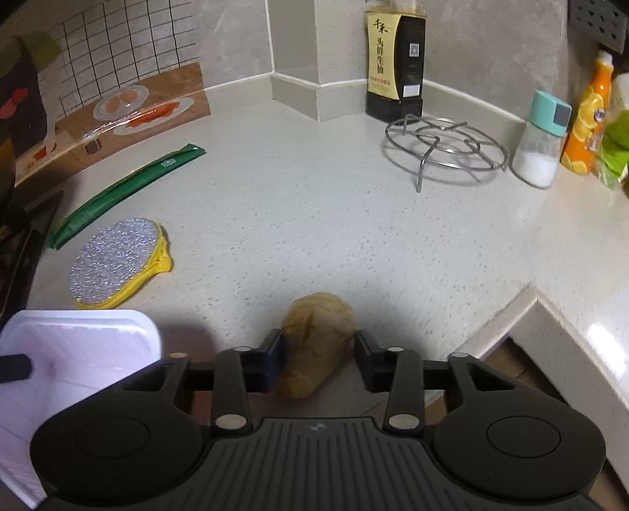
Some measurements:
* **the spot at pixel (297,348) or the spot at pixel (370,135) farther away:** spot at pixel (370,135)
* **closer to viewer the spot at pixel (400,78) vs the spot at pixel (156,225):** spot at pixel (156,225)
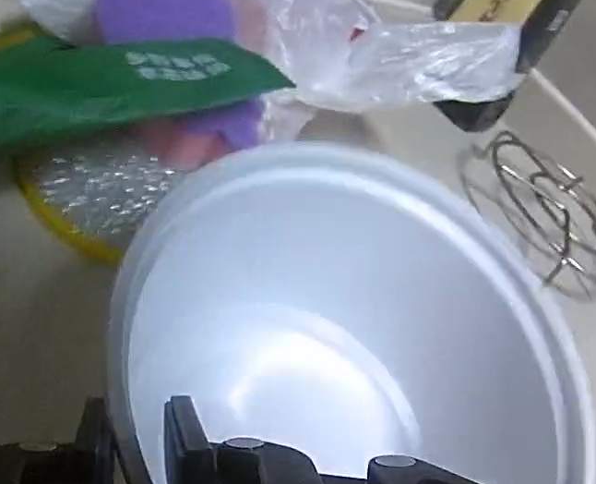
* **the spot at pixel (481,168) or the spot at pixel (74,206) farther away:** spot at pixel (481,168)
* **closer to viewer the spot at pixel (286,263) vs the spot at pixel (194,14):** spot at pixel (286,263)
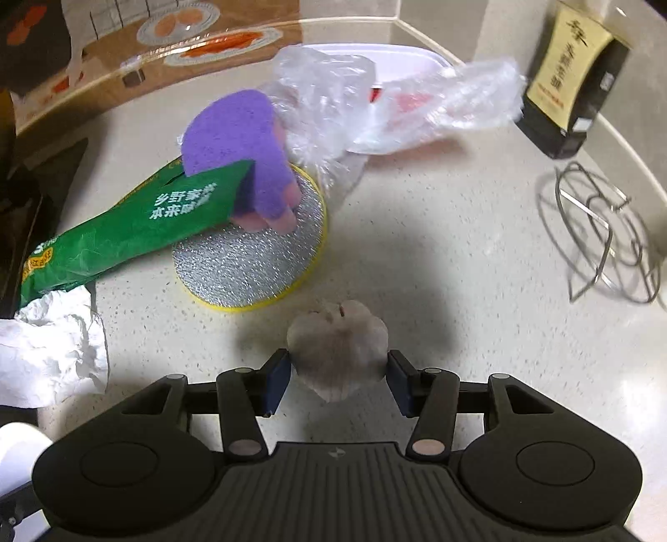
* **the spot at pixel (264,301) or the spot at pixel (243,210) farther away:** spot at pixel (264,301)
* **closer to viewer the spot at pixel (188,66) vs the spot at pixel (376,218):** spot at pixel (376,218)
